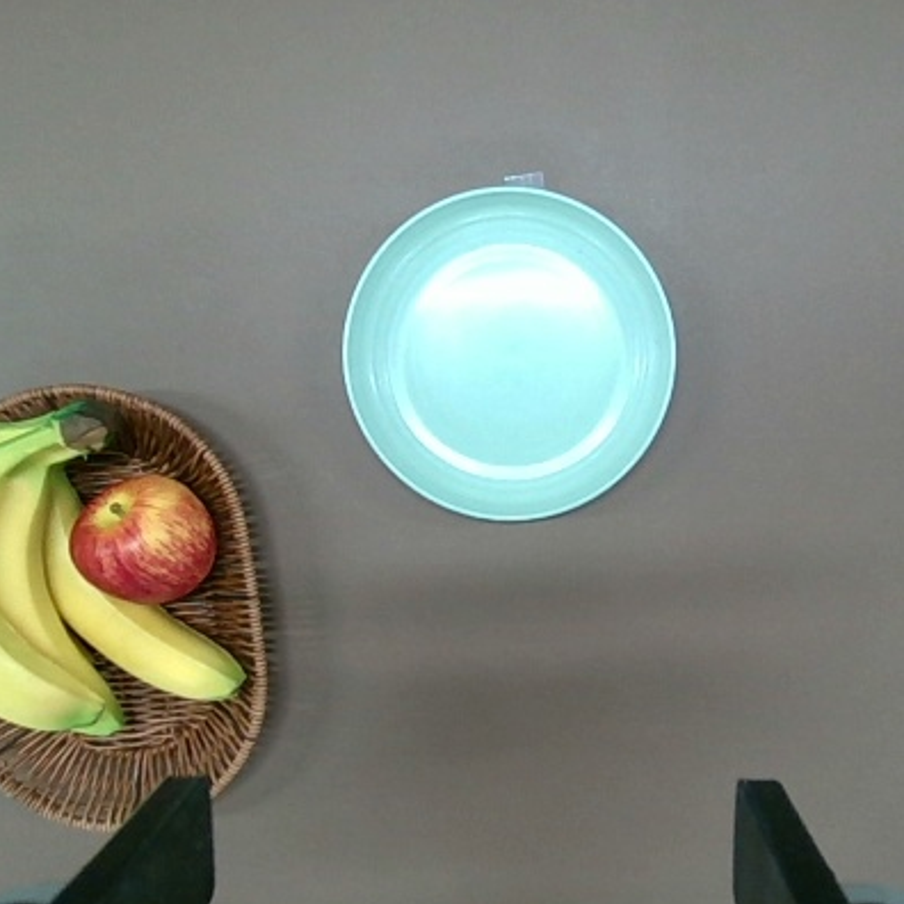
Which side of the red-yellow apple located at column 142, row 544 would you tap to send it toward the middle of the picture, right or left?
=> left
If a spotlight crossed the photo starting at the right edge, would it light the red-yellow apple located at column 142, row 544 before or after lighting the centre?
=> after
